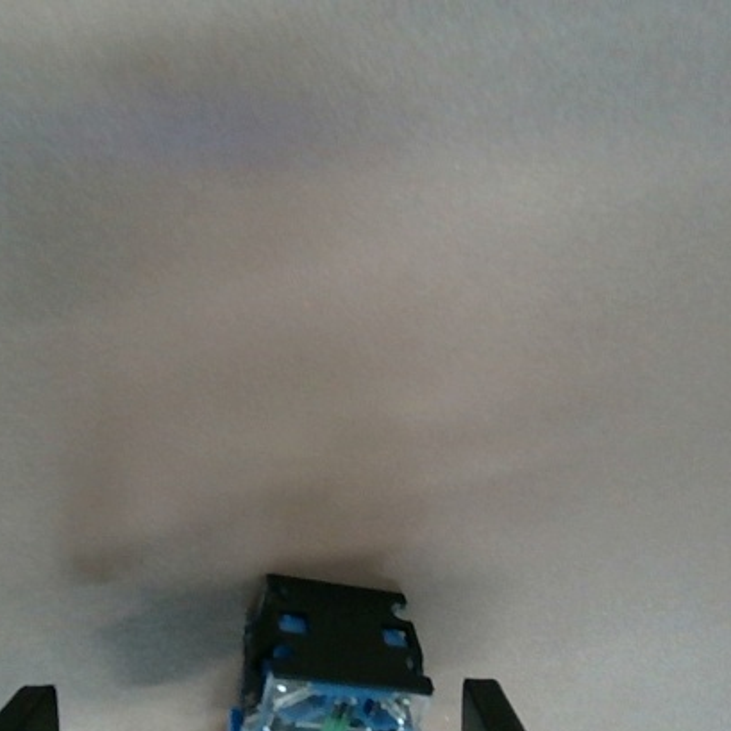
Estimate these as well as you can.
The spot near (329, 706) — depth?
13.5cm.

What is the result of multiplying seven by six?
Forty-two.

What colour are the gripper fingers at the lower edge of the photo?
The gripper fingers are black.

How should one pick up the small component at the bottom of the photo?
Grip it gently by its sides.

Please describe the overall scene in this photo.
A mostly empty, pale greyish-beige surface fills the view, with soft shadows across it. Near the bottom edge, a small black, blue and transparent component with a bit of green sits between two dark gripper fingers.

